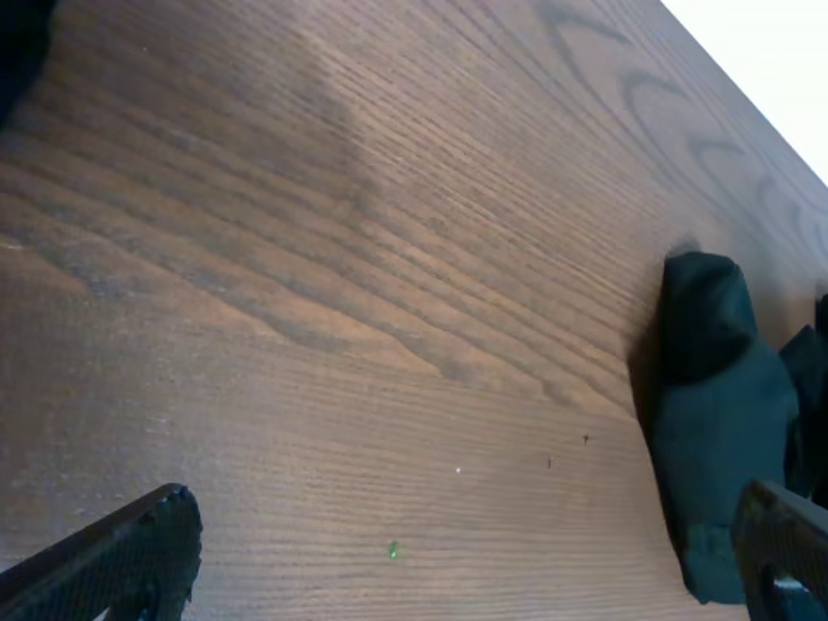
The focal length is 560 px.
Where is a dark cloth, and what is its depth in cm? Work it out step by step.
Location: (728, 406)
Edges: (653, 423), (787, 434)
Apparent size = √((787 - 653)² + (434 - 423)²) = 134 px
Physical size ≈ 9.4 cm
Distance from the camera = focal length × physical size / apparent size = 560 × 9.4 / 134 = 39.3 cm
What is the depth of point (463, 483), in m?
0.299
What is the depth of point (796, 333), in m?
0.613
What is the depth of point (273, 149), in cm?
24.2
